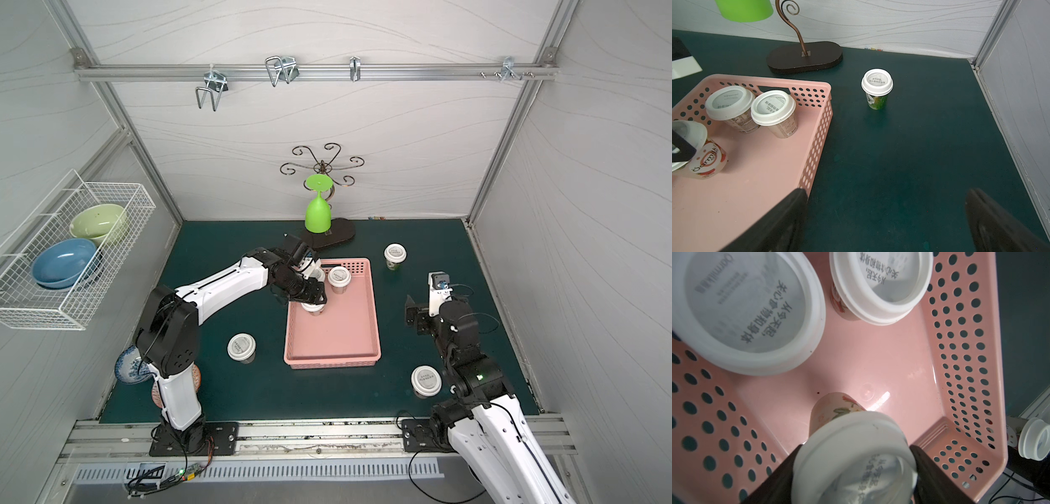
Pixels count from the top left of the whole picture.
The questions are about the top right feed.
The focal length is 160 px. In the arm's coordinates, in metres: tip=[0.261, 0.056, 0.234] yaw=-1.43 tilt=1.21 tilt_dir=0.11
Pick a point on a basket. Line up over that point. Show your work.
Basket: pixel (765, 79)
Going straight down, the gripper lands at: (872, 243)
Gap right in the picture: about -0.237 m
Gap up in the picture: about 0.241 m
Picture right, in the arm's axes = (cos(yaw), sin(yaw)) = (cos(-1.43), sin(-1.43)) = (0.140, -0.990)
Picture up, in the arm's axes = (-sin(yaw), cos(yaw)) = (0.990, 0.140)
Move = gap right * picture right + gap up * picture up = -0.237 * (0.140, -0.990) + 0.241 * (0.990, 0.140) = (0.205, 0.268) m
Target = tip + move = (0.261, 0.056) + (0.205, 0.268) = (0.466, 0.324) m
Length of the move = sqrt(0.205^2 + 0.268^2) = 0.337 m
Lined up to begin with (within 0.02 m)? 0.337 >= 0.02, so no
